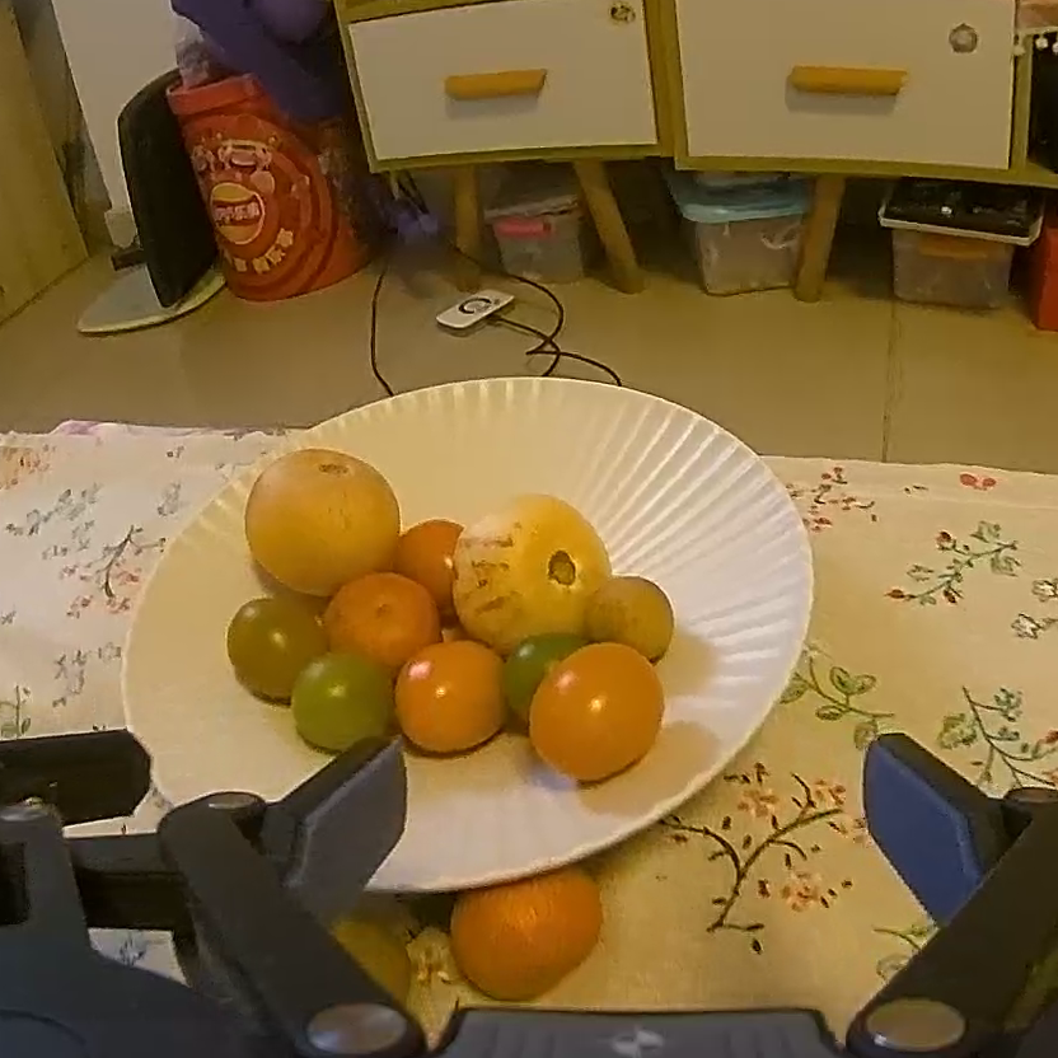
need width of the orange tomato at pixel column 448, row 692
3.0 centimetres.

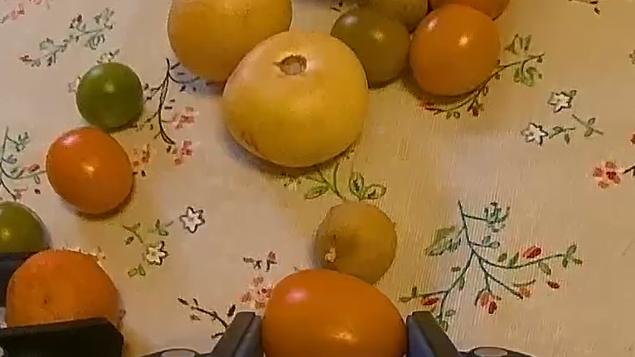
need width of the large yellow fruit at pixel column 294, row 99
5.0 centimetres.

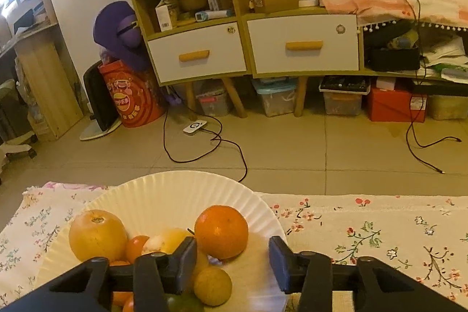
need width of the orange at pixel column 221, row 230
3.7 centimetres.

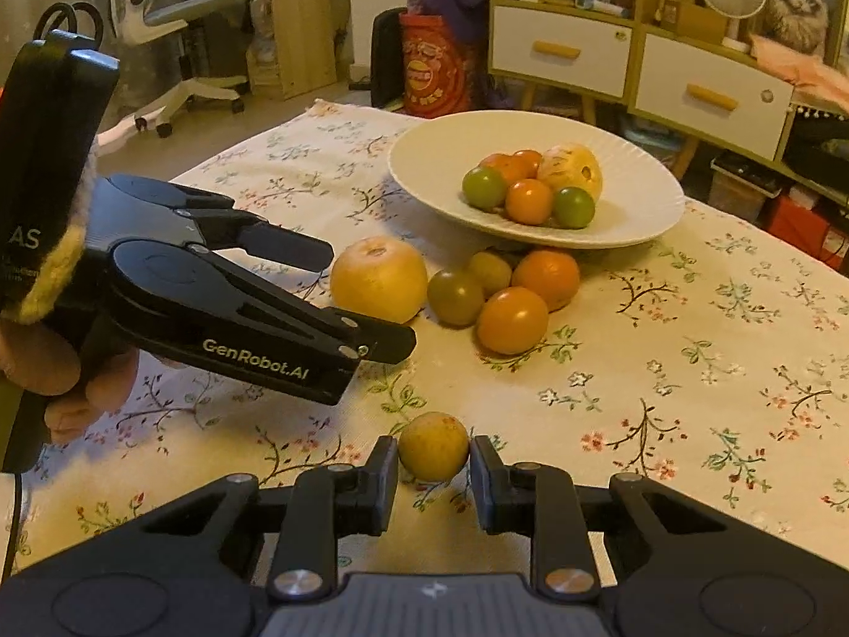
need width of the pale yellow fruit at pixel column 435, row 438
2.3 centimetres.

